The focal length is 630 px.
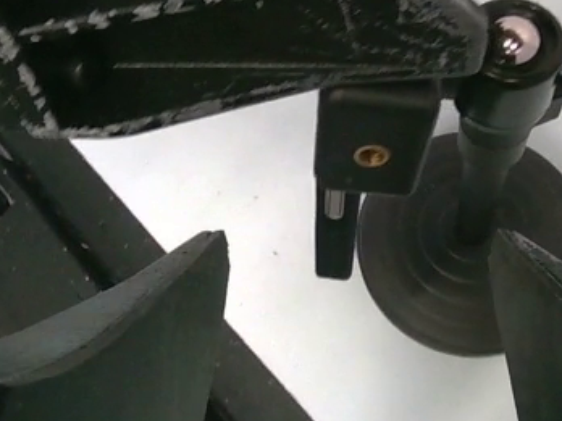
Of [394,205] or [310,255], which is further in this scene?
[310,255]

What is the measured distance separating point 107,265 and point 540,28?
0.299 meters

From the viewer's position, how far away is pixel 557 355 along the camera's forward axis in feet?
0.322

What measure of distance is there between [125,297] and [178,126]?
0.295 meters

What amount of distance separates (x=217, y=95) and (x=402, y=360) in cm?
23.1

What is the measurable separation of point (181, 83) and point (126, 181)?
286 millimetres

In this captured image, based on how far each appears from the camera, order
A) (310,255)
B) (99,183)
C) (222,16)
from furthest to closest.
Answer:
(99,183), (310,255), (222,16)

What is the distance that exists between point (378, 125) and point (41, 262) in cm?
31.3

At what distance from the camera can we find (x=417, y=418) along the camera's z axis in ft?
1.000

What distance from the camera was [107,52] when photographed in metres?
0.117

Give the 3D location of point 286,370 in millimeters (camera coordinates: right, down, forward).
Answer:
(4, 82, 333)

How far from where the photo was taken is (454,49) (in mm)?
114

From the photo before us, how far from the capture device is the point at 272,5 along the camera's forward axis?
0.355 feet

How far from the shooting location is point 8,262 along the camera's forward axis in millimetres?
400

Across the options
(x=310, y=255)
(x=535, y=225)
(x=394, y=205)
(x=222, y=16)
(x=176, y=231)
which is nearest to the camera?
(x=222, y=16)

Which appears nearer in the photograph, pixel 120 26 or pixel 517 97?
pixel 120 26

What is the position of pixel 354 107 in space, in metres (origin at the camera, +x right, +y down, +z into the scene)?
(0.015, -0.021, 0.125)

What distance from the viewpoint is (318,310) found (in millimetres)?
335

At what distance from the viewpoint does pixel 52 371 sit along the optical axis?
0.078 meters

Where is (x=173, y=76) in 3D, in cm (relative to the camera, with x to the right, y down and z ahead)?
(-1.9, -2.5, 11.8)

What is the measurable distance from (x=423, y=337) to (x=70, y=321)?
0.764 feet

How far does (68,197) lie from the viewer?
0.407m

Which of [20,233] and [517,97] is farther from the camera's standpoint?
[20,233]
